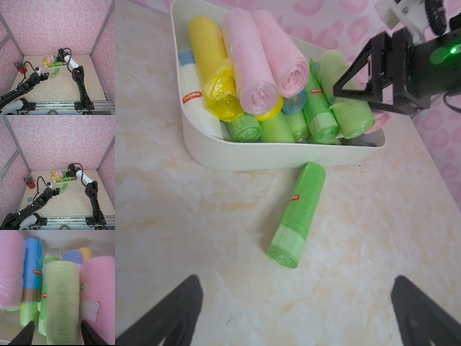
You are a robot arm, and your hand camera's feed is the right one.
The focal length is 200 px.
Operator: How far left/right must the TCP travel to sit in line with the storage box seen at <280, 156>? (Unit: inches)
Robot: left: 1 inch
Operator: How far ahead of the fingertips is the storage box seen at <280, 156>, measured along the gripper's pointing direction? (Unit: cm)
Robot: 19 centimeters
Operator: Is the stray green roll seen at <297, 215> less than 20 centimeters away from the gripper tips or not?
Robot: yep
